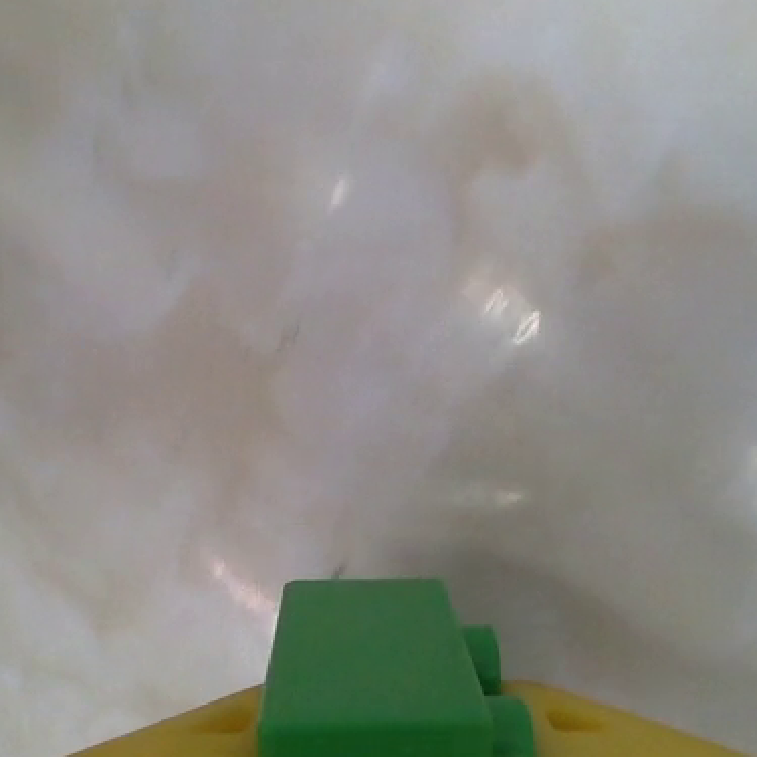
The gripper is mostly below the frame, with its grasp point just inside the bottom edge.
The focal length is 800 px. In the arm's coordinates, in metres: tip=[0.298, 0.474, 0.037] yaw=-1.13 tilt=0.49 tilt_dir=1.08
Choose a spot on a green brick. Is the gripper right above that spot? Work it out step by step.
Green brick: at (370, 733)
Where the gripper would land: (393, 722)
Error right in the picture ≈ 0.006 m (measured parallel to the ground, though from here the point appears left of the landing spot)
Error up in the picture ≈ 0.011 m
Picture right, in the arm's axes = (cos(yaw), sin(yaw)) = (cos(-1.13), sin(-1.13)) = (0.427, -0.904)
Picture up, in the arm's axes = (-sin(yaw), cos(yaw)) = (0.904, 0.427)
Move = error right * picture right + error up * picture up = 0.006 * (0.427, -0.904) + 0.011 * (0.904, 0.427) = (0.013, -0.001) m
Target = tip + move = (0.298, 0.474) + (0.013, -0.001) = (0.311, 0.473) m
Distance to move = sqrt(0.013^2 + (-0.001)^2) = 0.013 m
Lined up (within 0.02 m)? 0.013 < 0.02, so yes
